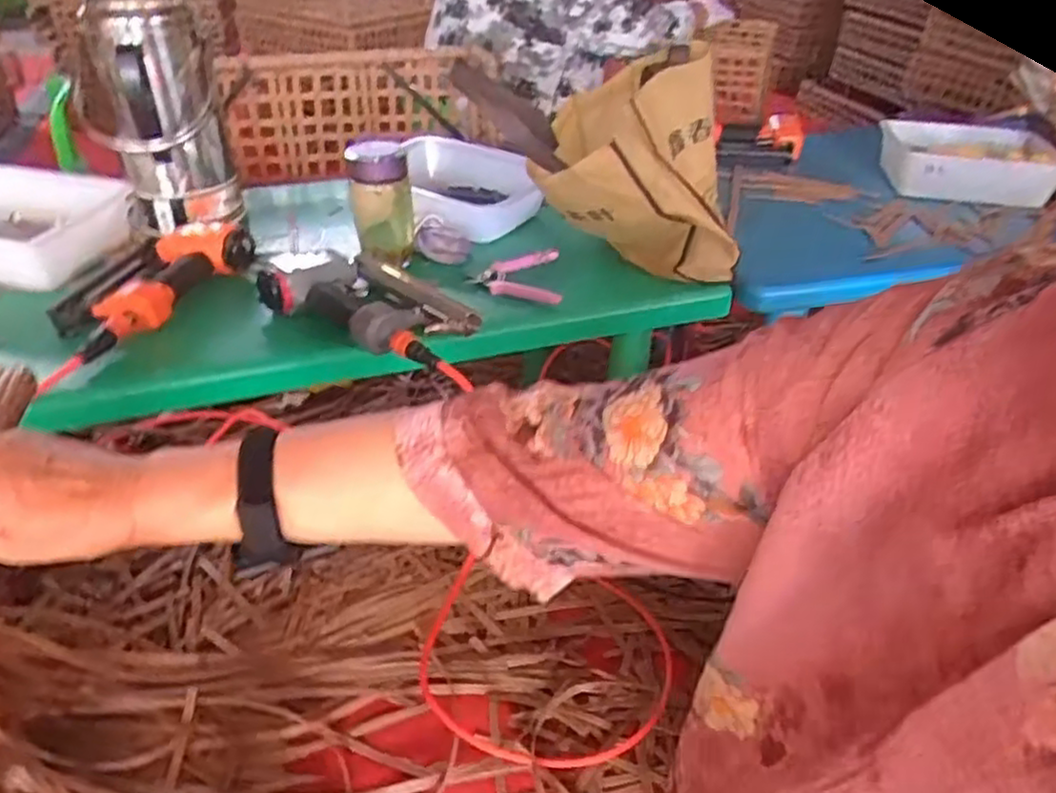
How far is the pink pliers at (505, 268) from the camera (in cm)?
98.3
